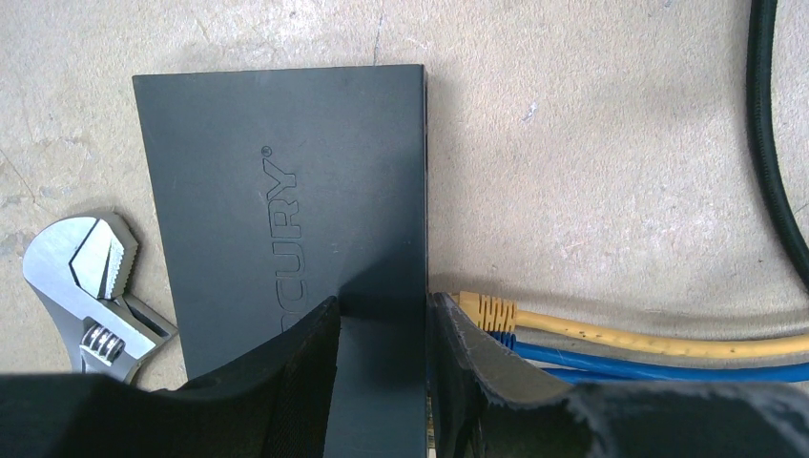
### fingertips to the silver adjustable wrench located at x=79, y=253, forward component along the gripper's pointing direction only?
roughly 2.7 centimetres

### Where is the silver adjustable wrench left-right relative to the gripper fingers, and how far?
left: 13.2 centimetres

